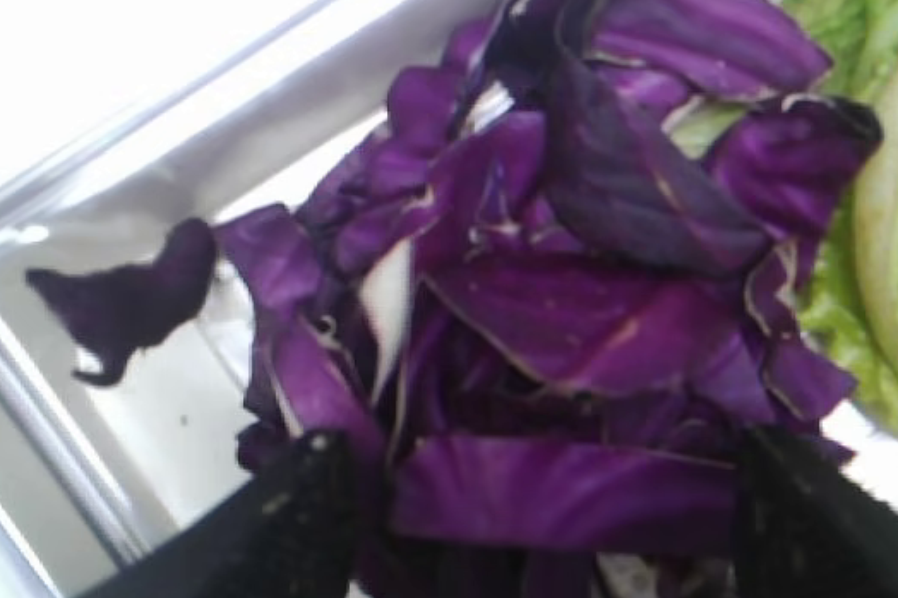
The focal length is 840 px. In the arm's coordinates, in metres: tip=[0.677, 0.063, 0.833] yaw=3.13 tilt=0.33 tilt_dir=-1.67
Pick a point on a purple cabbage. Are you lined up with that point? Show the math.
Purple cabbage: at (571, 352)
Where the gripper would land: (544, 479)
Offset right in the picture ≈ 0.004 m
Offset up in the picture ≈ 0.020 m
Picture right, in the arm's axes = (cos(yaw), sin(yaw)) = (cos(3.13), sin(3.13)) = (-1.000, 0.012)
Picture up, in the arm's axes = (-sin(yaw), cos(yaw)) = (-0.012, -1.000)
Move = offset right * picture right + offset up * picture up = 0.004 * (-1.000, 0.012) + 0.020 * (-0.012, -1.000) = (-0.004, -0.020) m
New position = tip + move = (0.677, 0.063) + (-0.004, -0.020) = (0.673, 0.043) m
Distance to move = sqrt((-0.004)^2 + (-0.020)^2) = 0.02040 m
Lined up (within 0.02 m)? 0.02040 >= 0.02, so no
